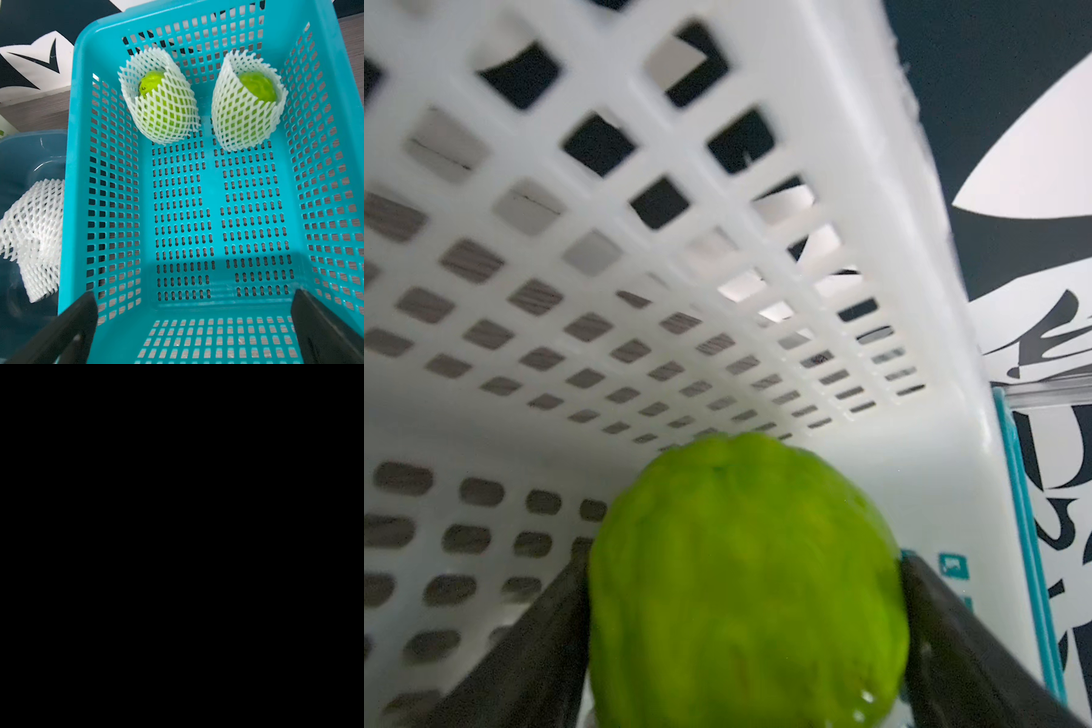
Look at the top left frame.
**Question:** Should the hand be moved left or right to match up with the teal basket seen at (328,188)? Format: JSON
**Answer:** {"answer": "right"}

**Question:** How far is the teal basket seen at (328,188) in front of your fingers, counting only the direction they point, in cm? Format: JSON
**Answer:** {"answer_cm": 10.2}

